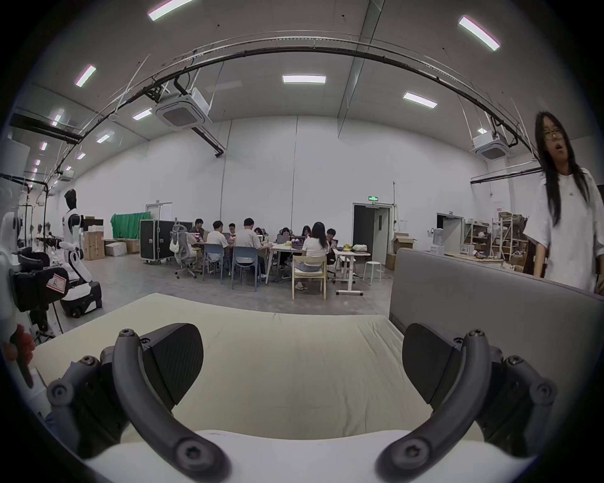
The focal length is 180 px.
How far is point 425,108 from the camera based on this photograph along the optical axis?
378.4cm

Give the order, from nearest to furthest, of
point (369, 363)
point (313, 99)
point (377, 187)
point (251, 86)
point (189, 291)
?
point (369, 363) → point (189, 291) → point (251, 86) → point (313, 99) → point (377, 187)

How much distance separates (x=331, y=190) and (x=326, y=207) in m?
0.623

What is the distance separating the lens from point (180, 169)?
5.689 metres

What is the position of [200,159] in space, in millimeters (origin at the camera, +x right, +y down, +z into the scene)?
(-3841, -3128, 5675)

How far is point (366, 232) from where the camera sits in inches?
262.11

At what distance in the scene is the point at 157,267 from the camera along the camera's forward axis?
3796 mm

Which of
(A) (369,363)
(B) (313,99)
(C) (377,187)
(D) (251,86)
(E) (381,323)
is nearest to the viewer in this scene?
(A) (369,363)

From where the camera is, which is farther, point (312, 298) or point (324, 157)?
point (324, 157)

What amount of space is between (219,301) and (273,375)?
212.7 cm

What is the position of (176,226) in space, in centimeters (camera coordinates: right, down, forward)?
(-262.8, -31.8, 315.1)

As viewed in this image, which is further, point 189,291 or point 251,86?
point 251,86

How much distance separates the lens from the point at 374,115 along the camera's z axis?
4.965m

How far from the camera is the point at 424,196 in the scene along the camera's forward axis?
571.3 cm

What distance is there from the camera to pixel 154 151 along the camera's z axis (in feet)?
18.194

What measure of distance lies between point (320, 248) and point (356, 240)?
4218 millimetres

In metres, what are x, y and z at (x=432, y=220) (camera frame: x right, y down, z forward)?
(5.122, -0.829, 5.791)

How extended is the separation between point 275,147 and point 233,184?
1.954m

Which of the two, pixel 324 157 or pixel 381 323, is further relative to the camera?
pixel 324 157

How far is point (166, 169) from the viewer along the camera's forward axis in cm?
567.1

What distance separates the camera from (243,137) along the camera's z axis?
562.1 centimetres

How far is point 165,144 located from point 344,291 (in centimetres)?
881.9

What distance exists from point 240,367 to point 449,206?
8446 millimetres
